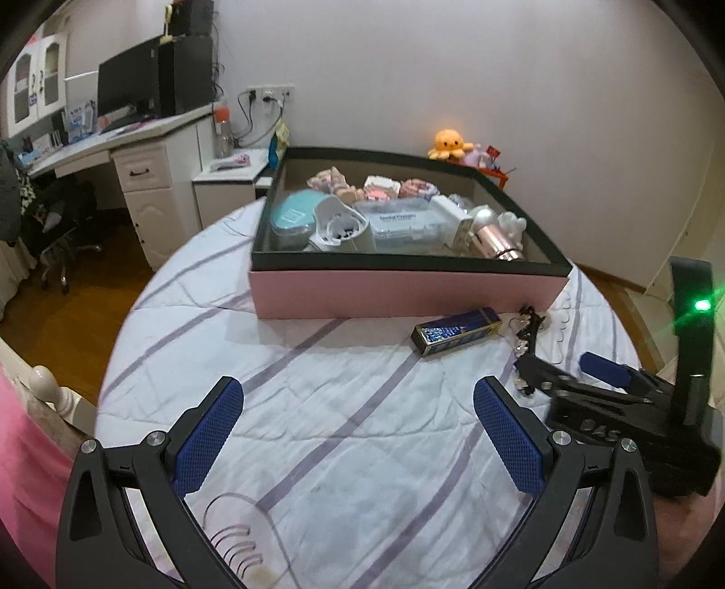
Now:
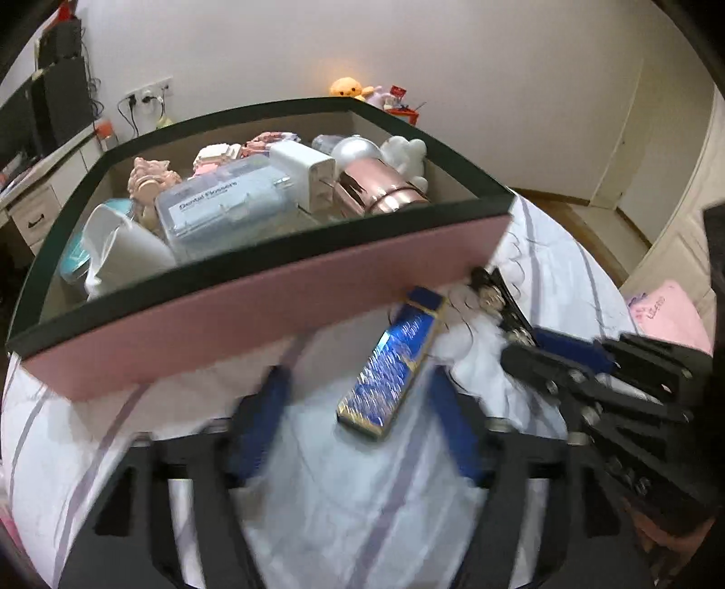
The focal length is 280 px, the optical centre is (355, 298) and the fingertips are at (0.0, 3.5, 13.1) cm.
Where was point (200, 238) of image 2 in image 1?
[392, 242]
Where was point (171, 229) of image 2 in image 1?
[375, 230]
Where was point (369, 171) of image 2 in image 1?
[496, 233]
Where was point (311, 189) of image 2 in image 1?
[457, 233]
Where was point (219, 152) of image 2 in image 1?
[387, 185]
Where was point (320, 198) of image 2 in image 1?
[460, 240]
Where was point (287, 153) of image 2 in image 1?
[445, 206]
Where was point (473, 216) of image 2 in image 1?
[548, 273]
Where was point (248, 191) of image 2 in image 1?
[424, 224]
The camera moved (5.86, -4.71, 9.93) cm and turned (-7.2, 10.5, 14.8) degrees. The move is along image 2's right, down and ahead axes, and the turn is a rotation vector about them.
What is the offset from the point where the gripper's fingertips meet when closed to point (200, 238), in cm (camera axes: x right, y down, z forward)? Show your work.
Same point in image 1: (392, 242)
Lens distortion: too large to triangulate
Depth ≈ 14.0 cm
Right of the camera ≈ -8.9 cm
Down from the camera ≈ -3.4 cm
Offset = (right, down, depth) - fingertips = (-8.9, -3.4, 14.0) - (0.0, 3.5, 13.1) = (-8.9, -6.9, 0.9) cm
Is that point where the fingertips would close? no
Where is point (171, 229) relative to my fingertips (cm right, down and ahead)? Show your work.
Same point in image 1: (375, 230)
Lens distortion: too large to triangulate
Depth ≈ 12.8 cm
Right of the camera ≈ -10.3 cm
Down from the camera ≈ -3.8 cm
Offset = (right, down, depth) - fingertips = (-10.3, -3.8, 12.8) - (0.0, 3.5, 13.1) = (-10.3, -7.3, -0.3) cm
Is that point where the fingertips would close? no
